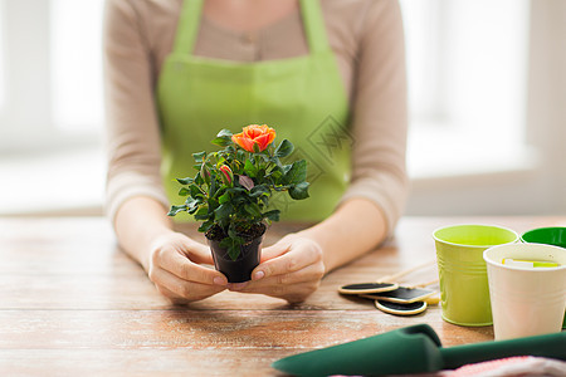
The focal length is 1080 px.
sensor-to-light green ceramic pot seen at x=467, y=270 distance:
1.22m
3D distance between the potted rose plant seen at x=240, y=195 and the black plastic pot seen at x=240, y=263:
0.11m
the black plastic pot seen at x=240, y=263 camera depth:
1.26m
